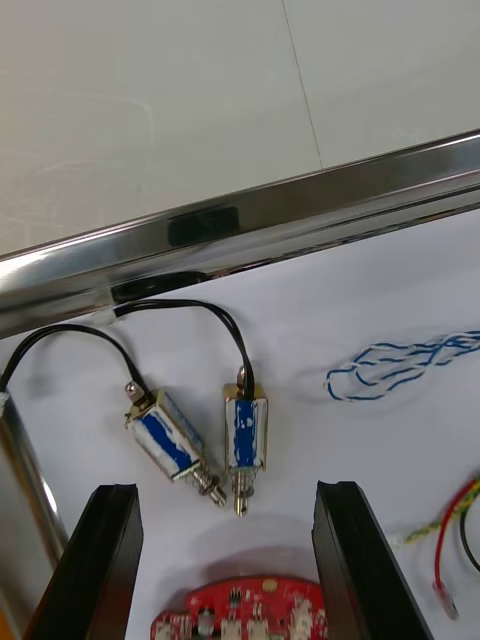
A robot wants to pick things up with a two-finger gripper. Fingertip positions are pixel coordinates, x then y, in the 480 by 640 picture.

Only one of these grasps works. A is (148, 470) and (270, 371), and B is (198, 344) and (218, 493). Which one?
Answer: A

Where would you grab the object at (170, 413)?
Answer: [[152, 485], [243, 353]]

